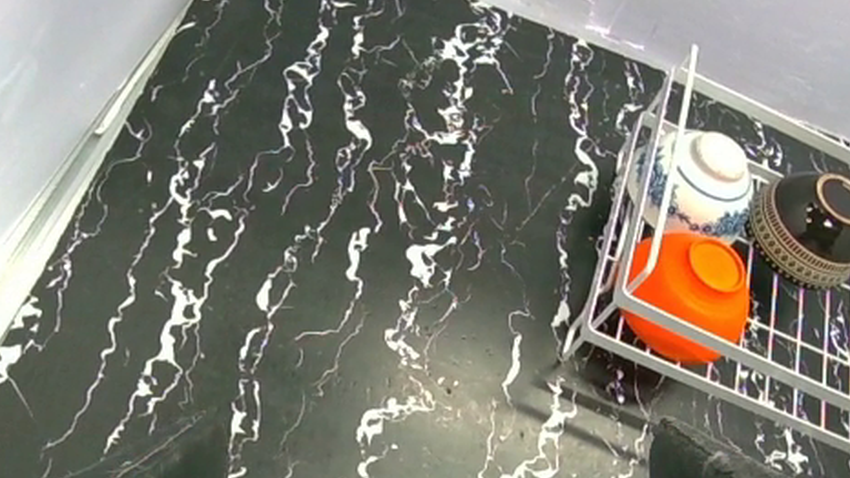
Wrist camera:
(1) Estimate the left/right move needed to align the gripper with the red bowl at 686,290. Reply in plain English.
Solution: Measured sideways from the fingers, the position of the red bowl at 686,290 is 17.6 centimetres right.
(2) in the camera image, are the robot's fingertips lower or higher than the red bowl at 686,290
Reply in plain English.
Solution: The robot's fingertips are lower in the camera image.
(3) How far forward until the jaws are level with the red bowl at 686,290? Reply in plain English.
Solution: The along-axis distance from the fingertips to the red bowl at 686,290 works out to 28.1 centimetres.
